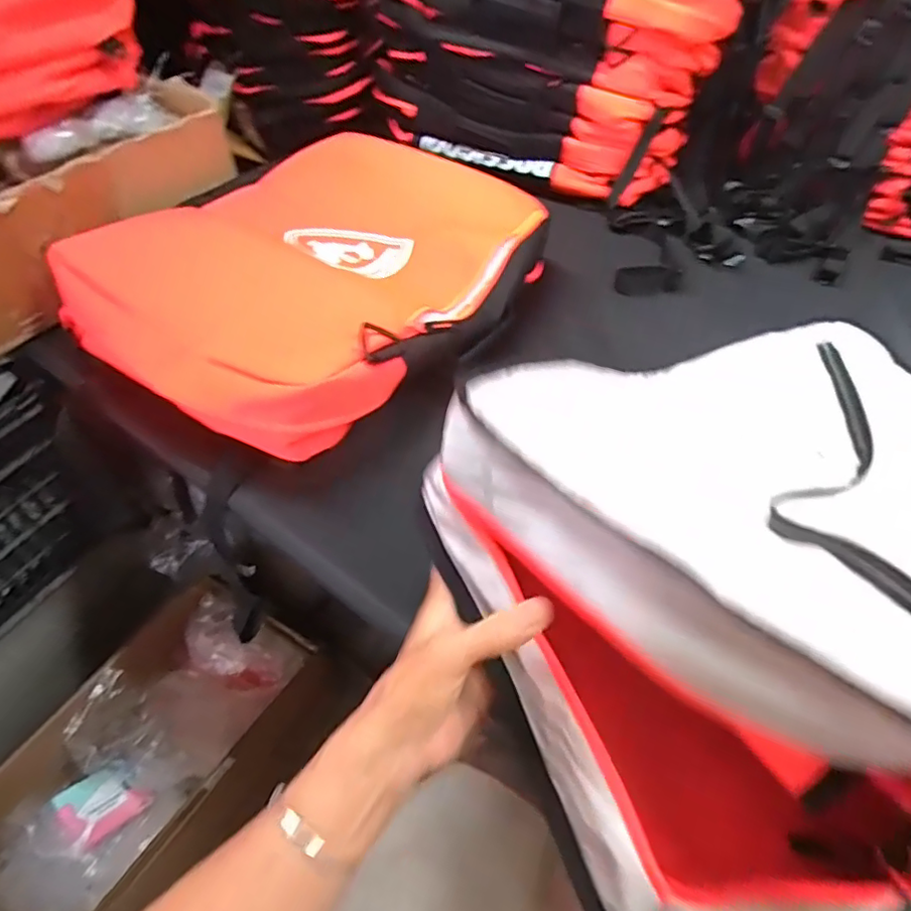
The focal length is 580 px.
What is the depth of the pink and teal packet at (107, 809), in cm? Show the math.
Endpoints: (70, 844), (145, 793)
True size ≈ 13.5 cm
Size in the image = √((145 - 70)² + (844 - 793)²) = 91 px
Depth = focal length × true size / size in the image = 580 × 13.5 / 91 = 86.0 cm
